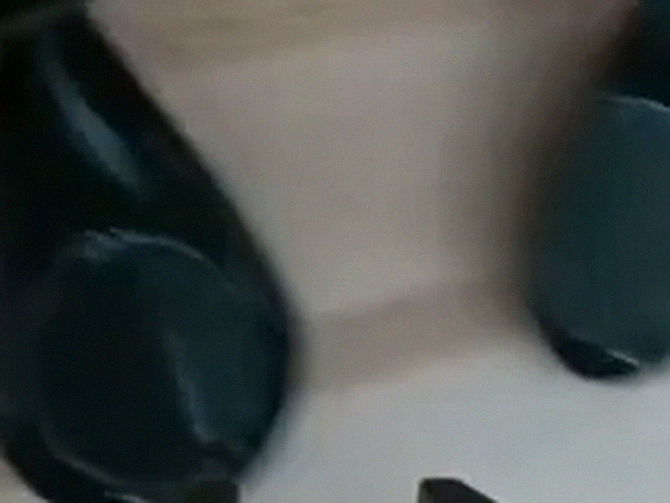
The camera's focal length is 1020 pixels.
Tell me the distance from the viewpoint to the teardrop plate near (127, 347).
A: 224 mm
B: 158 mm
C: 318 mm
B

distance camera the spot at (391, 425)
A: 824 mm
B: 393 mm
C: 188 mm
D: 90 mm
C

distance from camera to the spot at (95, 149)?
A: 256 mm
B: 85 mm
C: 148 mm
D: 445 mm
C

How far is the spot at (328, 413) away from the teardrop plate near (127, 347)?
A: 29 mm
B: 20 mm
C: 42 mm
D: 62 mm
C

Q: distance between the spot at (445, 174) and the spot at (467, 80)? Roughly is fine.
15 mm

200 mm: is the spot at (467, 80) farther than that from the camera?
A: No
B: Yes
A

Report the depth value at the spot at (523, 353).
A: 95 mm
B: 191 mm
B

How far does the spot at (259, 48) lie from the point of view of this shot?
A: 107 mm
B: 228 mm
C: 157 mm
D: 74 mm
C

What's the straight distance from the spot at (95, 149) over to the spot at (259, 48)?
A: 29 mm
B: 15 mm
A

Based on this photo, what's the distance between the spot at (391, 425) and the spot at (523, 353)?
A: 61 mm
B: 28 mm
B

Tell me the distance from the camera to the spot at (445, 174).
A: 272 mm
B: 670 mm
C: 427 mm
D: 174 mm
D

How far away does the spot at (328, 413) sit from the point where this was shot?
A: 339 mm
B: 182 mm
B

